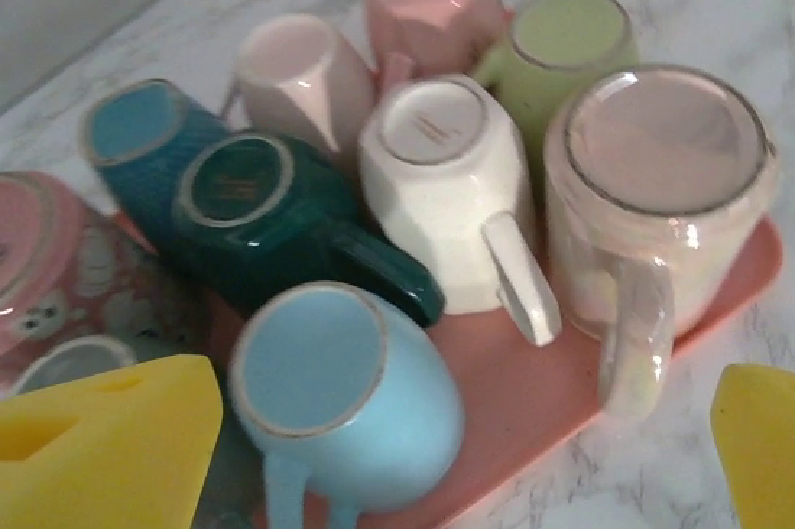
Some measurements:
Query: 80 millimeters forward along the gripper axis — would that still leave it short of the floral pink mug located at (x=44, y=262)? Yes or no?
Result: Yes.
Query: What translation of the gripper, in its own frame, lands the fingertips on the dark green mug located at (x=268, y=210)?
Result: Left: 78 millimeters; down: 35 millimeters; forward: 124 millimeters.
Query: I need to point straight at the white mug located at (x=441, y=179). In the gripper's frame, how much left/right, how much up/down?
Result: Left: 11 millimeters; down: 26 millimeters.
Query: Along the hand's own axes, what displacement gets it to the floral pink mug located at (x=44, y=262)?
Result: Left: 166 millimeters; down: 52 millimeters; forward: 110 millimeters.
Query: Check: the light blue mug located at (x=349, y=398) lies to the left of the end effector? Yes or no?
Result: Yes.
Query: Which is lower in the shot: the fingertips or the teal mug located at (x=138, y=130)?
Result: The fingertips.
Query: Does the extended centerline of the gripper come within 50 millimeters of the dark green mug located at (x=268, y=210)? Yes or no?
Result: No.
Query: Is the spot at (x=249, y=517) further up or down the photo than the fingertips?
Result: Down.
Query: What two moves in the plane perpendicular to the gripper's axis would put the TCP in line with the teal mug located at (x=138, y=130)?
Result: Left: 157 millimeters; down: 24 millimeters.
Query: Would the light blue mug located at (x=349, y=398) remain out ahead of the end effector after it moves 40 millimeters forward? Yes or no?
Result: Yes.
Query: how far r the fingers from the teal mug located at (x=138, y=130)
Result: 240 millimeters.
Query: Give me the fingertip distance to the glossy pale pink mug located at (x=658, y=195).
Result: 129 millimeters.
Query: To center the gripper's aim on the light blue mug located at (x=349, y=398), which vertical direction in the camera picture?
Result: Down.
